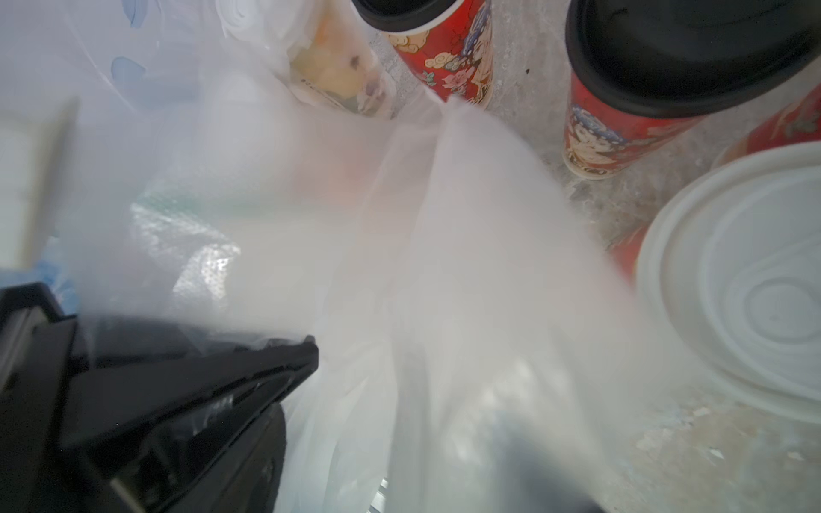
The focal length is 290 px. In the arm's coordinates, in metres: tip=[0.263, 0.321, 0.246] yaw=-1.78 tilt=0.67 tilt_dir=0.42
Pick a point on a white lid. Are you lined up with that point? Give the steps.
White lid: at (728, 278)
Spot straight below the gripper: (486, 322)
Error right in the picture ≈ 0.104 m
Error up in the picture ≈ 0.045 m
Picture right, in the arm's axes = (cos(yaw), sin(yaw)) = (cos(-1.78), sin(-1.78)) = (-0.208, -0.978)
Picture up, in the arm's axes = (-sin(yaw), cos(yaw)) = (0.978, -0.208)
Move = error right · picture right + error up · picture up = 0.104 · (-0.208, -0.978) + 0.045 · (0.978, -0.208) = (0.022, -0.111) m
New position = tip + move = (0.263, 0.321) + (0.022, -0.111) = (0.285, 0.210) m
Length of the move = √(0.022² + (-0.111)²) = 0.113 m
Lined up (within 0.02 m)? 0.113 ≥ 0.02, so no
